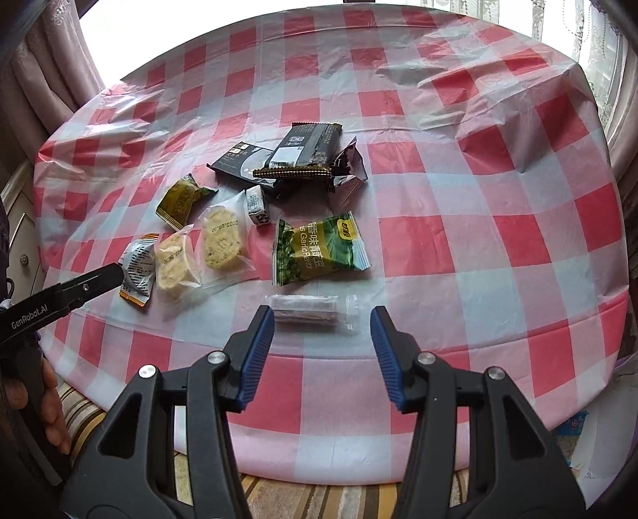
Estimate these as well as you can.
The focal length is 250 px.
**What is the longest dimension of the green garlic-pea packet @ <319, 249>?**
67 millimeters.

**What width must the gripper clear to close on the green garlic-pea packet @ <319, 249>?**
41 millimeters.

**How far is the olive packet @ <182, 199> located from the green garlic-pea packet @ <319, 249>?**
163 millimeters.

